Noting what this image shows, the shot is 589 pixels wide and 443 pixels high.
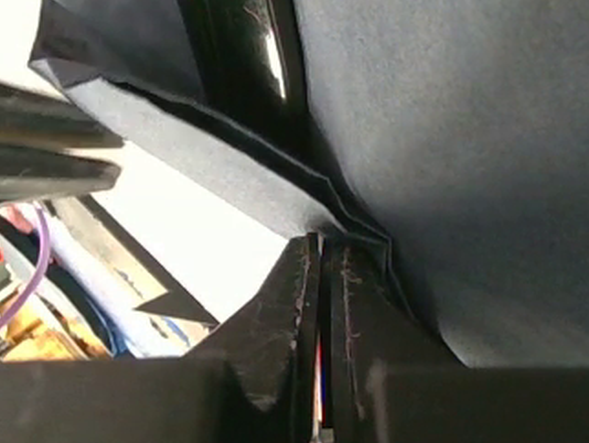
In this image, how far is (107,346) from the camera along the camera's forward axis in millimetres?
823

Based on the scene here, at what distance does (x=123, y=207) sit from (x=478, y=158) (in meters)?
0.268

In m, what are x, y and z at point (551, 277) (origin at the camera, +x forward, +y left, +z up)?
(0.101, -0.037, -0.008)

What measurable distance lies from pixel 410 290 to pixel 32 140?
0.320ft

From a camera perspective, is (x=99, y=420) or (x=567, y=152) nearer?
(x=99, y=420)

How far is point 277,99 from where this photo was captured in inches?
4.81

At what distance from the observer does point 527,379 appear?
34mm

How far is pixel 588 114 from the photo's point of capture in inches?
2.95

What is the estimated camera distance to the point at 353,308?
0.339 feet

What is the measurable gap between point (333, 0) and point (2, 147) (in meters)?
0.098

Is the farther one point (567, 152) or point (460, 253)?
point (460, 253)

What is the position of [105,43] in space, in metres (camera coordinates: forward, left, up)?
(0.182, 0.048, 0.045)

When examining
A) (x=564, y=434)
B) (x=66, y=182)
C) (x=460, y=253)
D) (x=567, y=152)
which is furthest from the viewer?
(x=66, y=182)

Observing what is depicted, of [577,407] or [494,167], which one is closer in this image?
[577,407]

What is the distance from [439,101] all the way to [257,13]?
1.30 inches

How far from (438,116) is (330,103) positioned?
0.026 meters

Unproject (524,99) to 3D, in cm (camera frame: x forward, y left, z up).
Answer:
(8.1, -2.7, 1.4)

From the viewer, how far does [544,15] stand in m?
0.070

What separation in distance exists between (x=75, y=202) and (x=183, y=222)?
0.695 feet

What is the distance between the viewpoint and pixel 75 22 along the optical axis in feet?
0.609

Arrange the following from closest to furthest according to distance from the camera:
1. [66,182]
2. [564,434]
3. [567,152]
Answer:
1. [564,434]
2. [567,152]
3. [66,182]

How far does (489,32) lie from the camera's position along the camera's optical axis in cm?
7.8

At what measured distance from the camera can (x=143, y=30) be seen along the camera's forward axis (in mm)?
157
